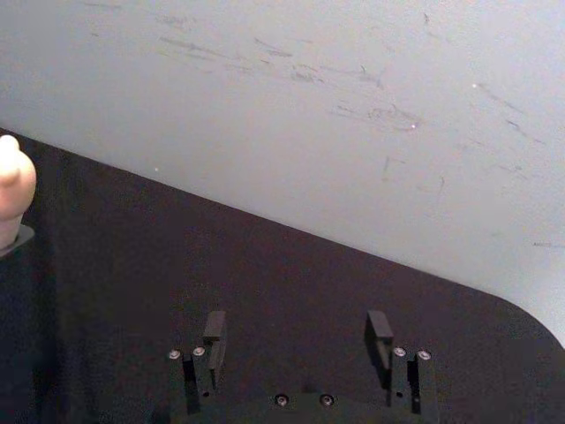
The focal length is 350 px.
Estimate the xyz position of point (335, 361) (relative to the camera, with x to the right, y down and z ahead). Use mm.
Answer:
(43, 118, 273)

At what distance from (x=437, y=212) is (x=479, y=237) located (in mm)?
57

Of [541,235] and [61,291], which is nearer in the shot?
[61,291]

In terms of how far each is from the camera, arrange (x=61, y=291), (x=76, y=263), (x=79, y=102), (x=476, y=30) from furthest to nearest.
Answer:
(x=79, y=102)
(x=476, y=30)
(x=76, y=263)
(x=61, y=291)

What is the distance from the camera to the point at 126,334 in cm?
23.9

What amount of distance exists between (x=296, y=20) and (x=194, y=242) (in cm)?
23.1

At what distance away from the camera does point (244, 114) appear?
37.1 cm

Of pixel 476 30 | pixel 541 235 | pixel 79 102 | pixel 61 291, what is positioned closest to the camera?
pixel 61 291

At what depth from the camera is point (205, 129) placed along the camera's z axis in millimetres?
386

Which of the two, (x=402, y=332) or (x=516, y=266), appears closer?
(x=402, y=332)

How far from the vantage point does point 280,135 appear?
37.4cm

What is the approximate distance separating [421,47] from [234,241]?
25.5 cm

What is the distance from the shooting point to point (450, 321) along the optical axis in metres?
0.35

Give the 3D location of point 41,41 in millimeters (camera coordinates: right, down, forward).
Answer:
(-261, -186, 375)

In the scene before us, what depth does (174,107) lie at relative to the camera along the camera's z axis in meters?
0.38

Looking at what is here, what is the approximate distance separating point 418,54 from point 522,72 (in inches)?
3.68

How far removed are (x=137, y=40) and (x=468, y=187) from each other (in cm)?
37.8

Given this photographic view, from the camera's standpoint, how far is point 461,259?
1.317ft

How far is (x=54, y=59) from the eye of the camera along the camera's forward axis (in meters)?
0.38

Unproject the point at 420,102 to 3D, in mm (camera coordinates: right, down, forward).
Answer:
(136, -106, 336)

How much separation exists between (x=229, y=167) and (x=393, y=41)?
0.21 m

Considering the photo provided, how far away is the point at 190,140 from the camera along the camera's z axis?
15.55 inches

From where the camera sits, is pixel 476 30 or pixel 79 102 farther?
pixel 79 102
